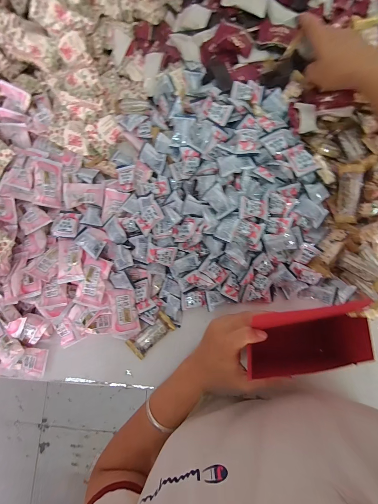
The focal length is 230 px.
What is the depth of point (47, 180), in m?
0.36
